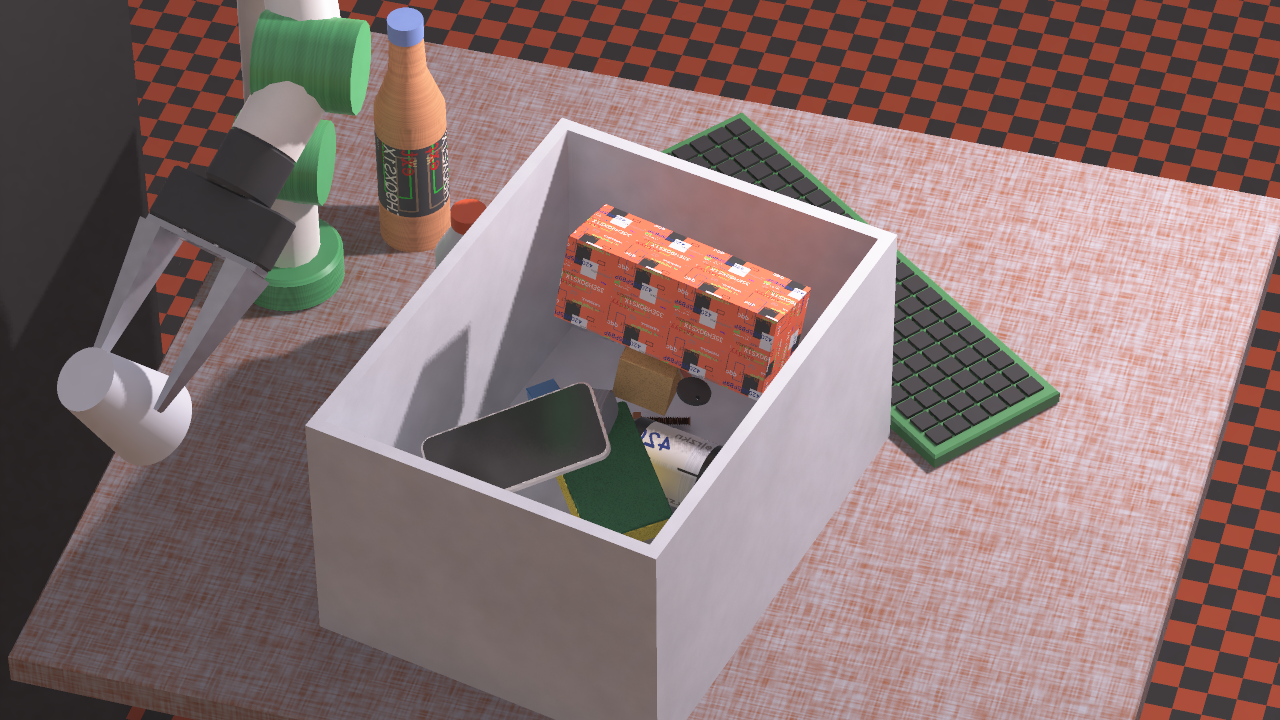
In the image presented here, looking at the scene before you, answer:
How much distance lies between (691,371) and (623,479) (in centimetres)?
11.0

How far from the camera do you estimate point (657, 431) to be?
405.7cm

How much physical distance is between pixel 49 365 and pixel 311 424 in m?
0.785

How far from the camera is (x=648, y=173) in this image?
406.7cm

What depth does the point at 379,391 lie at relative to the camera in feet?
12.847

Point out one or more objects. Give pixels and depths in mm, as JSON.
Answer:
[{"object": "box", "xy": [680, 301], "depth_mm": 3932}, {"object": "cup", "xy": [124, 405], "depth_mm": 3701}]

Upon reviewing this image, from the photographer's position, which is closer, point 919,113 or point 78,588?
point 78,588

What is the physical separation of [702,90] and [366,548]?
6.098 feet

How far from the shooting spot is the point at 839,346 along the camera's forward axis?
3.951 metres

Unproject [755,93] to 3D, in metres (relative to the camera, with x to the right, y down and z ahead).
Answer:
(0.129, -0.297, 5.677)

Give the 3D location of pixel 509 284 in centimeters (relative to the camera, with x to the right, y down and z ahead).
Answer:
(-10.4, -6.0, 408.0)

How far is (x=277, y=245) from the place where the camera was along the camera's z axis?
3.713 meters

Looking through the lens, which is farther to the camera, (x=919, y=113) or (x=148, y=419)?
(x=919, y=113)

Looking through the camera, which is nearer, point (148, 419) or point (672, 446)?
point (148, 419)

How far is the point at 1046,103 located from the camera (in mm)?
5661

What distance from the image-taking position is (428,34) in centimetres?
575.4

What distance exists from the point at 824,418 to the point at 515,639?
307 millimetres

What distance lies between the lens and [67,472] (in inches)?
184.21
